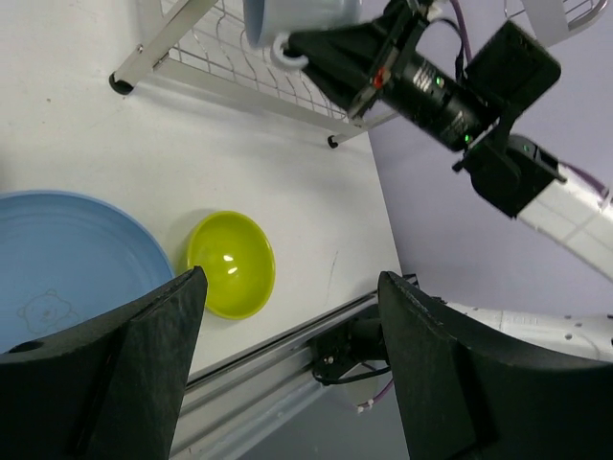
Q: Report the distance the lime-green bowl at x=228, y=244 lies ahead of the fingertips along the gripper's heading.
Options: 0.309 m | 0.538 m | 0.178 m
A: 0.178 m
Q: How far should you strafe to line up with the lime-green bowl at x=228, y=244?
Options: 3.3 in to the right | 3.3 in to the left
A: 3.3 in to the left
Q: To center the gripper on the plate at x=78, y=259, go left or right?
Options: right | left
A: left
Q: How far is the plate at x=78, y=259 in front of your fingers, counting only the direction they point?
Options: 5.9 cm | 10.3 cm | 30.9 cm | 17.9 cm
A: 10.3 cm
